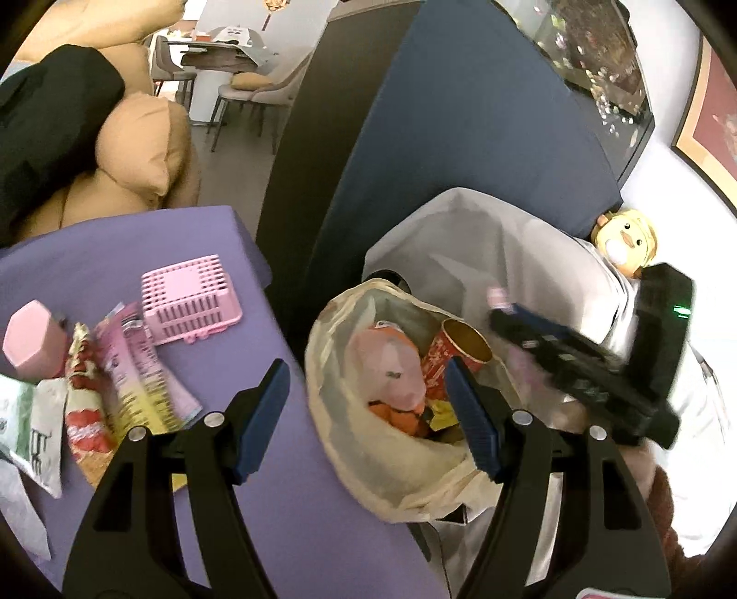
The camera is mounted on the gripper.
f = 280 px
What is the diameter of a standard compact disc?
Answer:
About 12 centimeters
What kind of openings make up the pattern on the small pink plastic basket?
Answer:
Holes
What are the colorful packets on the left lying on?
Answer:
They are lying on a surface covered with purple cloth.
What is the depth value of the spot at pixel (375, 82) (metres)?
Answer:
0.258 m.
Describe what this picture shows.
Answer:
An indoor scene shows packets and a small basket on a covered surface, next to a lined bin holding a red can and other items, with black gripper jaws in the foreground and another black gripper at the right.
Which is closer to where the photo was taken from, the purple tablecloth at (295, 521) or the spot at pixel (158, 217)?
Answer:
The purple tablecloth at (295, 521).
